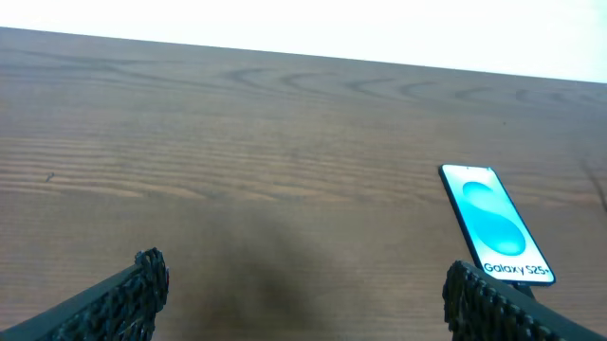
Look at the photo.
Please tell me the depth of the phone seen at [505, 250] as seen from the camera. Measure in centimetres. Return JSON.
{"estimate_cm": 32.0}
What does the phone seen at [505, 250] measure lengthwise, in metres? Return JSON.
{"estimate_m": 0.156}
